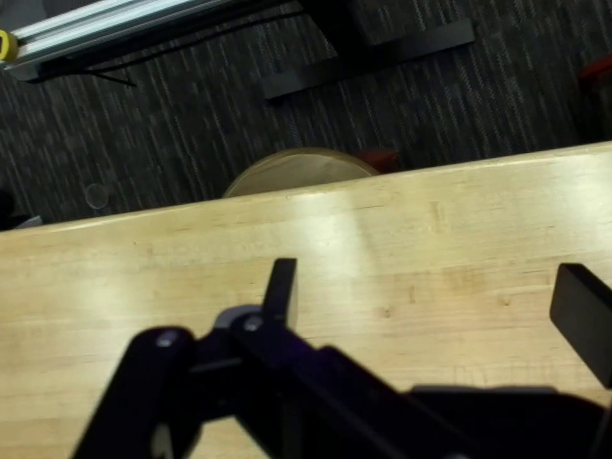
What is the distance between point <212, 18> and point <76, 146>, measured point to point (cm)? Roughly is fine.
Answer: 120 cm
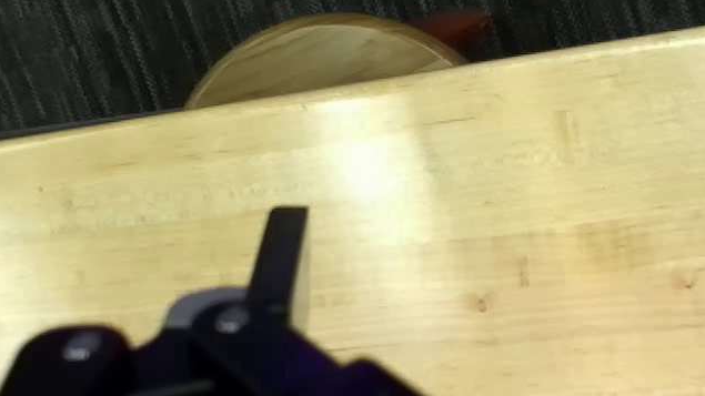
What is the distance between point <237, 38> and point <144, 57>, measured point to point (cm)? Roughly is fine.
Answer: 17 cm
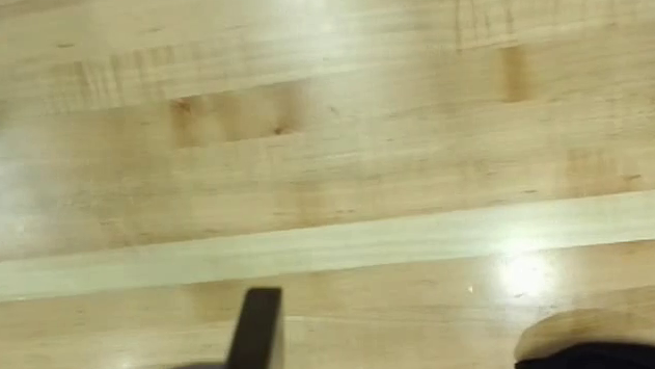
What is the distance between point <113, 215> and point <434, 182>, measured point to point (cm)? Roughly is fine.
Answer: 18 cm
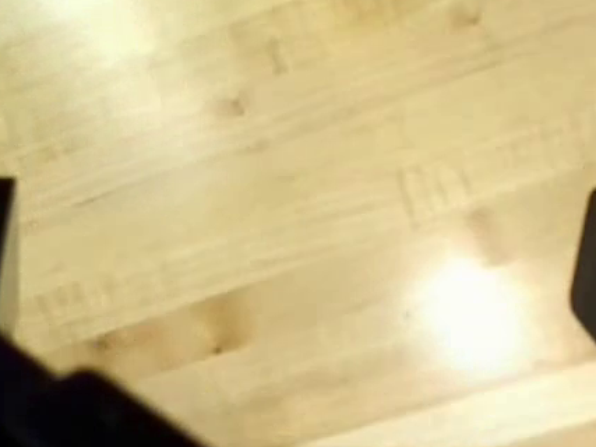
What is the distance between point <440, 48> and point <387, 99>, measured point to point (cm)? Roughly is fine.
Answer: 3 cm
